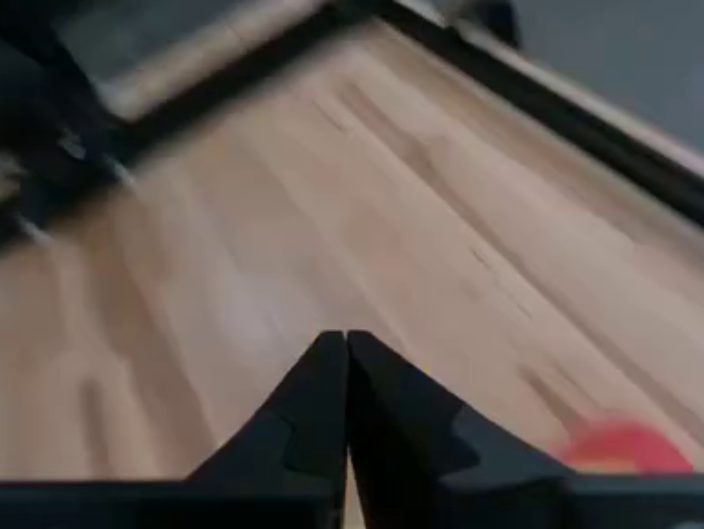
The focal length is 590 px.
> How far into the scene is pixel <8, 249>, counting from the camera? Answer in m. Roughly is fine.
The depth is 0.58 m.
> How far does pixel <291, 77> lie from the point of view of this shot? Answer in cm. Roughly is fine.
The depth is 62 cm.
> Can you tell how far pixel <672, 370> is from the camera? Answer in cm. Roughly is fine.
Roughly 33 cm from the viewpoint.
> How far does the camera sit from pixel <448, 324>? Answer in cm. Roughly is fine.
Roughly 39 cm from the viewpoint.
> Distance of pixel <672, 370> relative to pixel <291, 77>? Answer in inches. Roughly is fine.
My estimate is 18 in.
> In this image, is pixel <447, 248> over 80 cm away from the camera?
no
